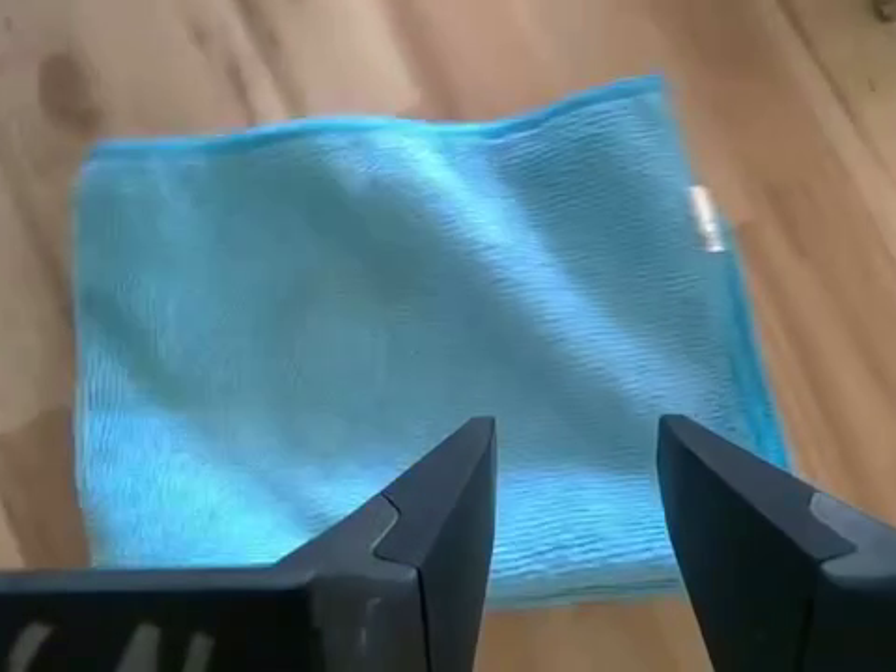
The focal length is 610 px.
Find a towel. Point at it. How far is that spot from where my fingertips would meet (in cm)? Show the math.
Where the fingertips would meet: pixel (583, 441), depth: about 10.9 cm
Towel: pixel (404, 318), depth: about 20.0 cm
Forward = object depth - fingertip depth = 20.0 - 10.9 = 9.1 cm
Right of the fingertips: about -5.0 cm
Down from the fingertips: about -2.5 cm
Straight-line distance = sqrt(forward^2 + right^2 + down^2) = sqrt(9.1^2 + (-5.0)^2 + (-2.5)^2) = 10.7 cm
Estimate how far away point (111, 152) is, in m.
0.206
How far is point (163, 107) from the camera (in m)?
0.211
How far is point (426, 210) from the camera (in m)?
0.203
